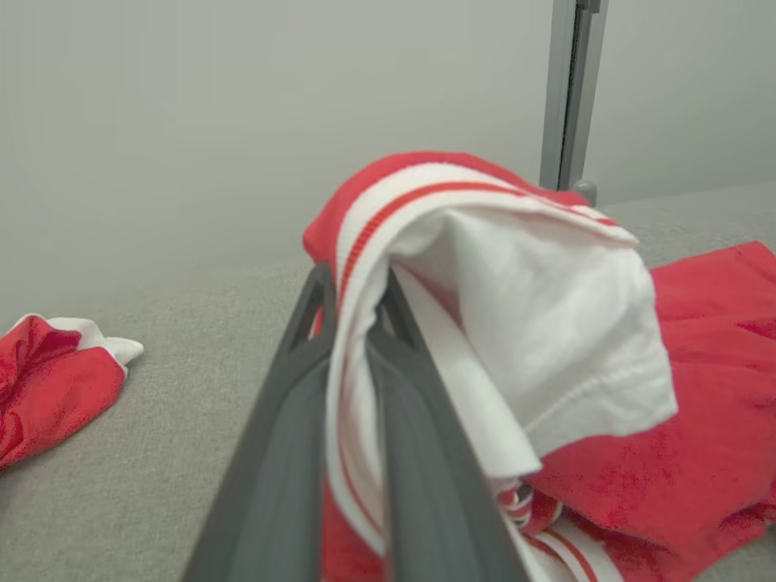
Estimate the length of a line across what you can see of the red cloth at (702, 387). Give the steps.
Actual size ≈ 12.6 cm
Edge pixels: (662, 268), (754, 538)
Size in pixels = √((754 − 662)² + (538 − 268)²) = 285 px
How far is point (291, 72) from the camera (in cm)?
58.2
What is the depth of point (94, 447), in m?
0.257
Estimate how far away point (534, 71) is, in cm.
60.4
